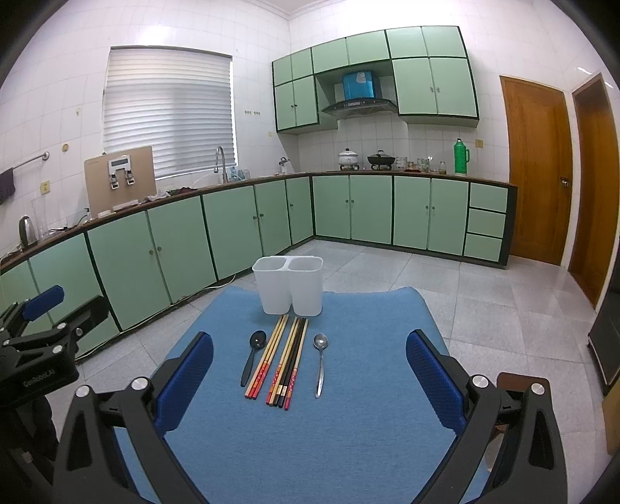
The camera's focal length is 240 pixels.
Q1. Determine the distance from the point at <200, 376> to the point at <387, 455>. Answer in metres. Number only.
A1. 0.28

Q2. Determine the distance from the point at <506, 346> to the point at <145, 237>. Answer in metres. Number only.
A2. 2.24

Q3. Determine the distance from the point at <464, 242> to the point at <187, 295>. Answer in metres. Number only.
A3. 2.40

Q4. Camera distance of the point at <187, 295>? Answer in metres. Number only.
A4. 1.59

